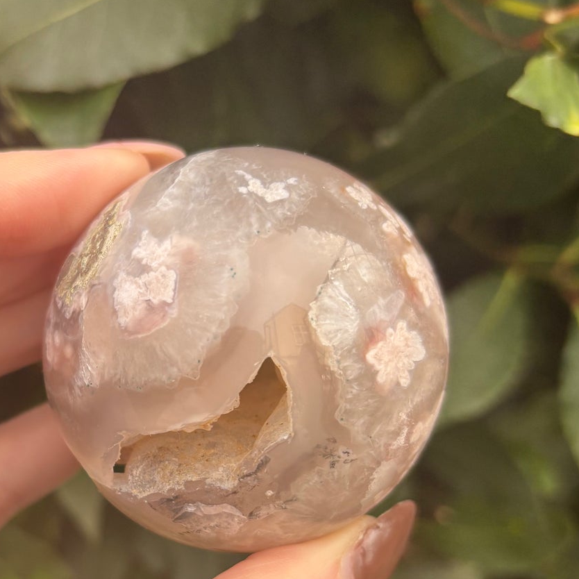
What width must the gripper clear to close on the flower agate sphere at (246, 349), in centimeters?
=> roughly 6.2 cm
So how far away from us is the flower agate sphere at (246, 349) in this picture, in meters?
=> roughly 0.172 m
